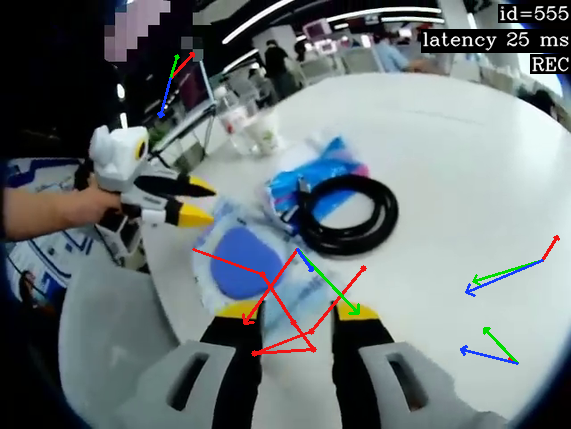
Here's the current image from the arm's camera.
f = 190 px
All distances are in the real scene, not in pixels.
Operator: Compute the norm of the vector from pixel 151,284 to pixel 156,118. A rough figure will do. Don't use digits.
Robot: five hundred thirty-two centimetres
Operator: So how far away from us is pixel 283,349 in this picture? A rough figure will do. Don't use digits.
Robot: thirteen centimetres
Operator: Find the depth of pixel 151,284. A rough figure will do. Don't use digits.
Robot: twenty-six centimetres
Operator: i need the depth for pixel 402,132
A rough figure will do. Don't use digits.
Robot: twenty-seven centimetres
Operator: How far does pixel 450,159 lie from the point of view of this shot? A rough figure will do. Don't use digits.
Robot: nineteen centimetres
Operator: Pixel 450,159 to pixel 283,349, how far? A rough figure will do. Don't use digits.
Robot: thirty-one centimetres
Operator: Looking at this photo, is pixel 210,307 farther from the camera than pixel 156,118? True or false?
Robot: false
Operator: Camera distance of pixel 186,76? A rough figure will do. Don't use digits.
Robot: fifty centimetres
